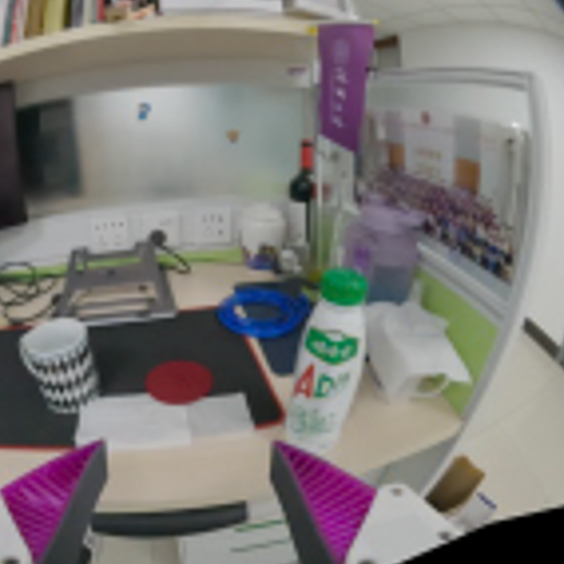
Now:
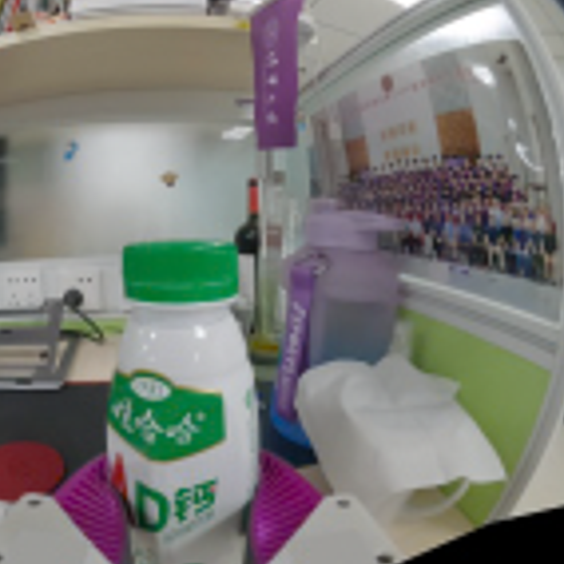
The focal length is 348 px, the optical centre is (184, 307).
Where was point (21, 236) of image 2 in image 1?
[101, 186]
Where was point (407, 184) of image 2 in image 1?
[428, 190]
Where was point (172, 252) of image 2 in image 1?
[351, 288]
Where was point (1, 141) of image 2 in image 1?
[69, 101]
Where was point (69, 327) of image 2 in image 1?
[159, 262]
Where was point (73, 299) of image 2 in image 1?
[158, 239]
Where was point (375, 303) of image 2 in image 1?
[402, 268]
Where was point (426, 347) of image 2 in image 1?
[430, 296]
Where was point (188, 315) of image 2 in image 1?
[352, 308]
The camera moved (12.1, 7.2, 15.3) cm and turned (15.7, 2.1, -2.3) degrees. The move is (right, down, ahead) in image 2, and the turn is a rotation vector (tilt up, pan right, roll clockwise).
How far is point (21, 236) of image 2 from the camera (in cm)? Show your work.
Same point in image 1: (101, 186)
Lens distortion: too large to triangulate
Depth ~ 63.7 cm
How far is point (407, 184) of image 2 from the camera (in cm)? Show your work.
Same point in image 1: (428, 190)
Lens distortion: too large to triangulate
Depth ~ 25.6 cm
